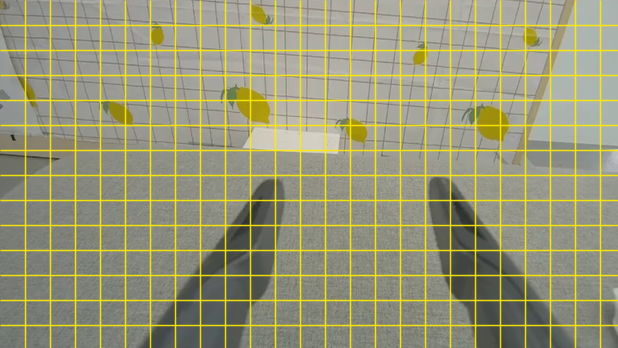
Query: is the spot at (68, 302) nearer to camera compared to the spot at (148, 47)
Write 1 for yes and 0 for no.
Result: 1
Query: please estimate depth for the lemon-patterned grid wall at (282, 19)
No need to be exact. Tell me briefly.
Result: It's 771 millimetres away.
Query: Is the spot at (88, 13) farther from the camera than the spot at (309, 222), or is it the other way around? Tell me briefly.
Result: The spot at (88, 13) is further away.
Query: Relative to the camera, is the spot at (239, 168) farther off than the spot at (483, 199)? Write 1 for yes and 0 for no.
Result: 1
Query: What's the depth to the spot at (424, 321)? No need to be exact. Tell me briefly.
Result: Estimated at 222 millimetres.
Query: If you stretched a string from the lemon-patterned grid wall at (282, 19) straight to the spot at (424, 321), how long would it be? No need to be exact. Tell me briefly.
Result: Approximately 697 millimetres.
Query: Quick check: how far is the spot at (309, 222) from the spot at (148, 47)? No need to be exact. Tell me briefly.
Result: Around 717 millimetres, point to point.
